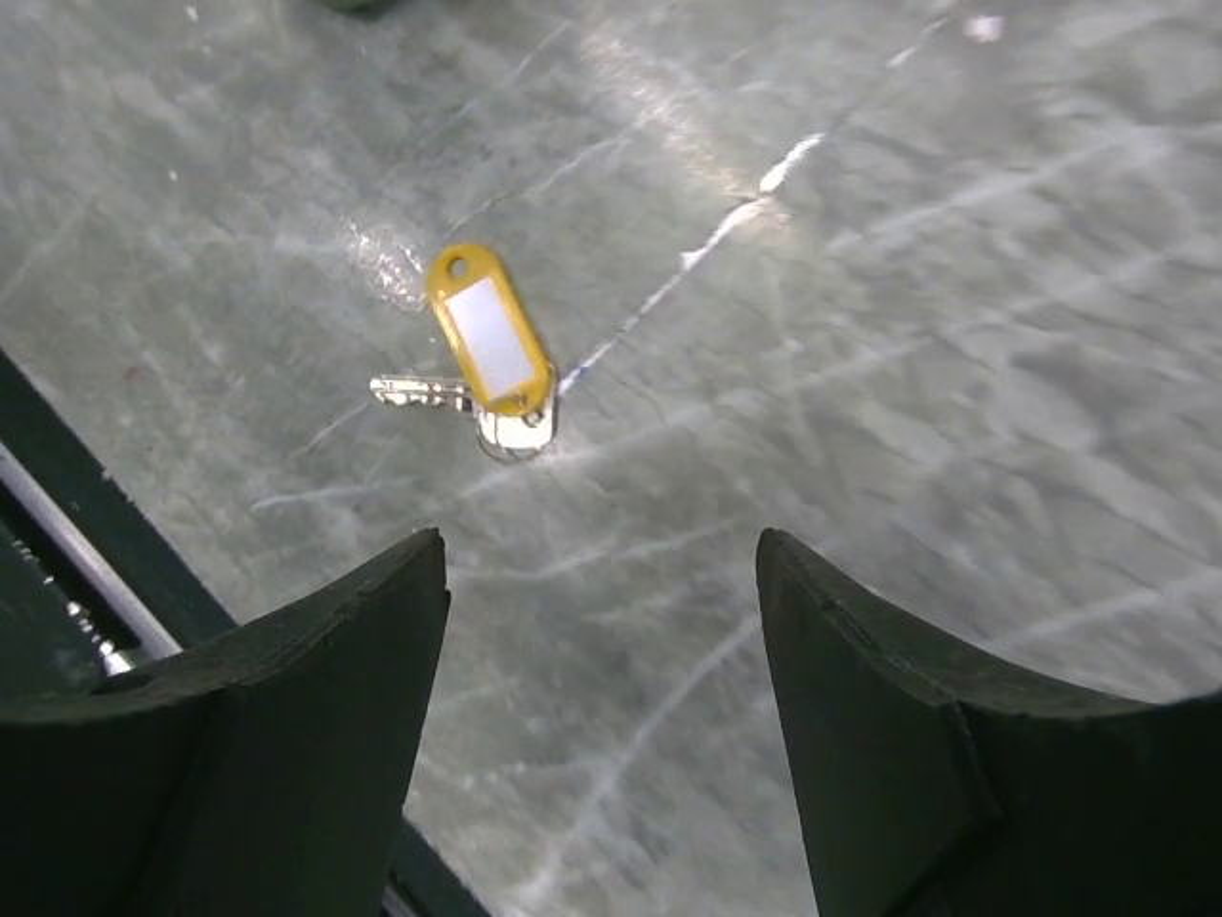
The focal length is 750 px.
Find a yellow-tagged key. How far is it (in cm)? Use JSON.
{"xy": [493, 342], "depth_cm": 19.8}
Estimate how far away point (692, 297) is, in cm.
19.1
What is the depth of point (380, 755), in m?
0.110
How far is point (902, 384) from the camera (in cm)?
18.4
